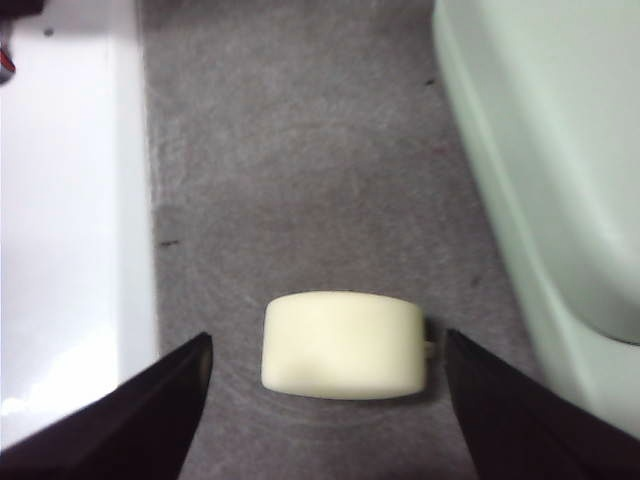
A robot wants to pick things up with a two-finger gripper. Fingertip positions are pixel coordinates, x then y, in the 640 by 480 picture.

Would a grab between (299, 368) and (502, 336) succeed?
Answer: No

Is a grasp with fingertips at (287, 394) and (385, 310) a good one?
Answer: No

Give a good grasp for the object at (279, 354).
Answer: [[342, 430], [346, 281]]

